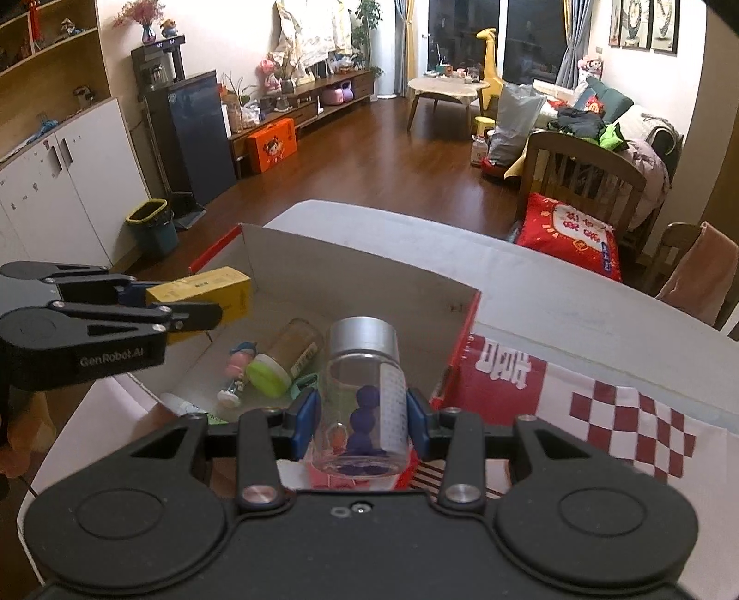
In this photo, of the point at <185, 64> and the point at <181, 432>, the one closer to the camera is the point at <181, 432>.
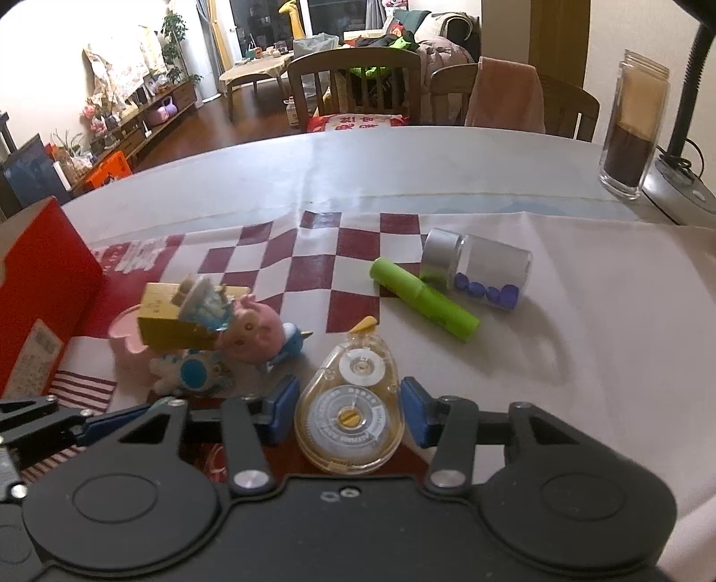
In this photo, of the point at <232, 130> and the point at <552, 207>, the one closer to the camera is the point at <552, 207>.
